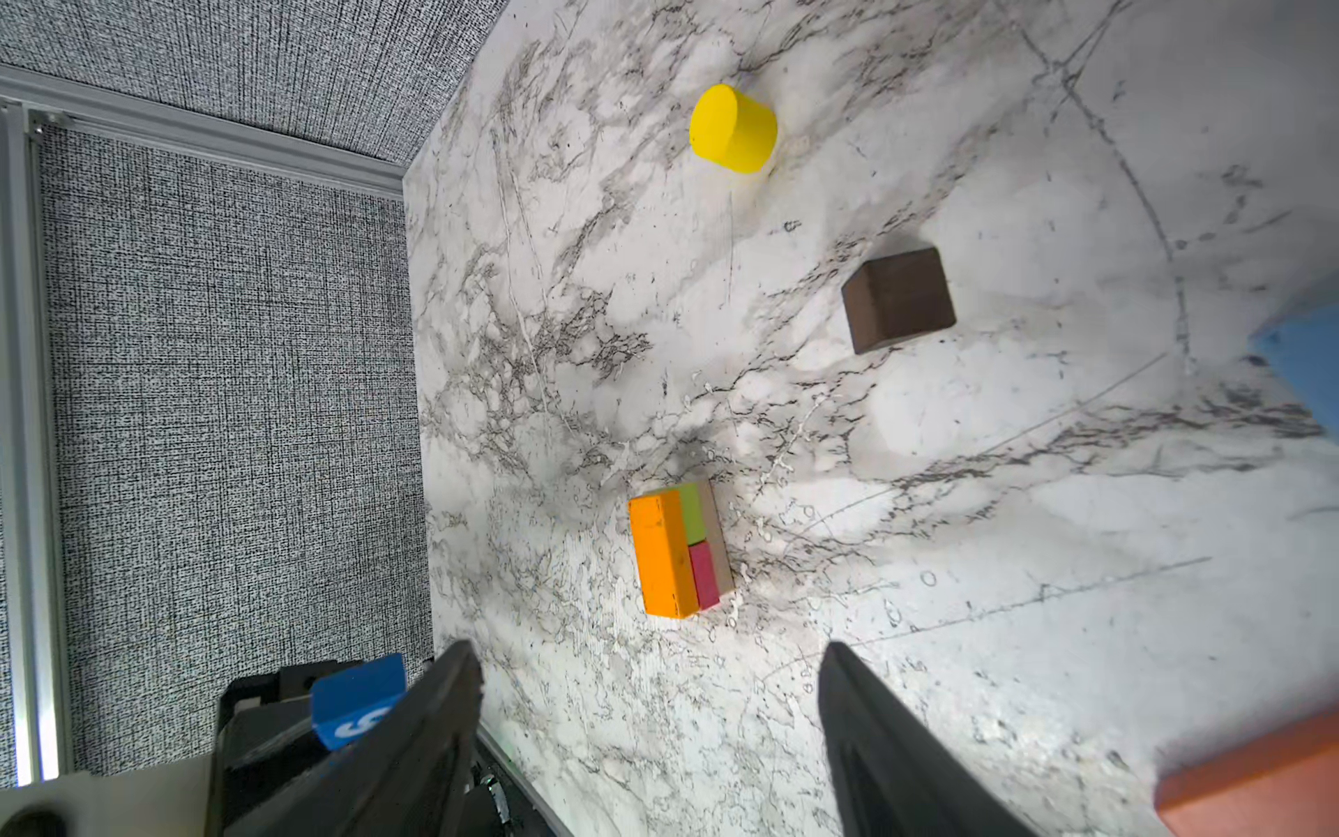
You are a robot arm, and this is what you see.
Q1. If I'm looking through this camera, how far away is the yellow cylinder? A rough figure will do.
A1. It's roughly 8in from the lens.

